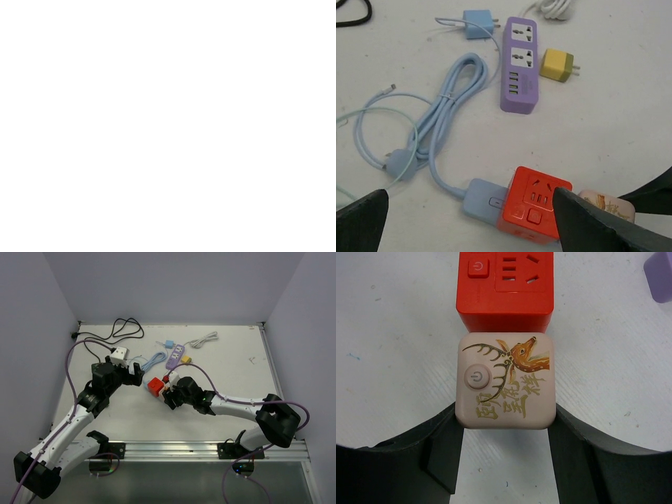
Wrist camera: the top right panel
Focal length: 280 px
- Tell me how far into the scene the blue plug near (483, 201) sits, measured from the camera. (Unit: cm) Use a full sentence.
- In this image, the depth of the blue plug near (483, 201) is roughly 32.7 cm.
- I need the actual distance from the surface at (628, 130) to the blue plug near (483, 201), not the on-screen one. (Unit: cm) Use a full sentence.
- The blue plug near (483, 201) lies at a distance from the surface at (628, 130) of about 26.1 cm.
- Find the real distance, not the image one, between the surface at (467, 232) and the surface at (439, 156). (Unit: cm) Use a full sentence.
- The surface at (467, 232) and the surface at (439, 156) are 10.4 cm apart.
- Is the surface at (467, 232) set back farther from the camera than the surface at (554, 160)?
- No
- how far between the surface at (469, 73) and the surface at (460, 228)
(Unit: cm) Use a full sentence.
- The vector from the surface at (469, 73) to the surface at (460, 228) has a length of 22.9 cm.
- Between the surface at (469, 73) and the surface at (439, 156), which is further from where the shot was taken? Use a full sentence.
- Looking at the surface at (439, 156) and the surface at (469, 73), the one further back is the surface at (469, 73).
